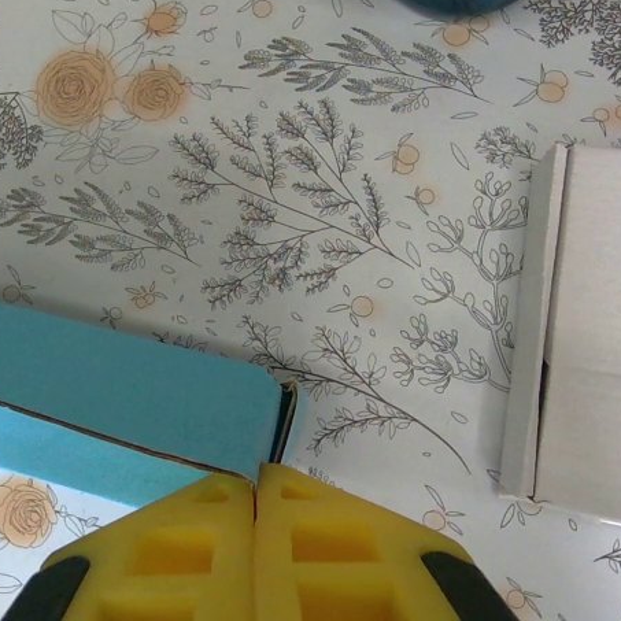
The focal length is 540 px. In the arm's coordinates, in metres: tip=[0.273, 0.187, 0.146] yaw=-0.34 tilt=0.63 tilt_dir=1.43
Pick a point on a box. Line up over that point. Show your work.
Box: at (594, 407)
Spot straight below the gripper: (297, 433)
Gap right in the picture ≈ 0.104 m
Gap up in the picture ≈ 0.010 m
Picture right, in the arm's axes = (cos(yaw), sin(yaw)) = (cos(-0.34), sin(-0.34)) = (0.943, -0.333)
Picture up, in the arm's axes = (-sin(yaw), cos(yaw)) = (0.333, 0.943)
Move = gap right × picture right + gap up × picture up = 0.104 × (0.943, -0.333) + 0.010 × (0.333, 0.943) = (0.101, -0.025) m
Target = tip + move = (0.273, 0.187) + (0.101, -0.025) = (0.374, 0.162) m
Length of the move = √(0.101² + (-0.025)²) = 0.104 m
Lined up already (within 0.02 m)? 0.104 ≥ 0.02, so no
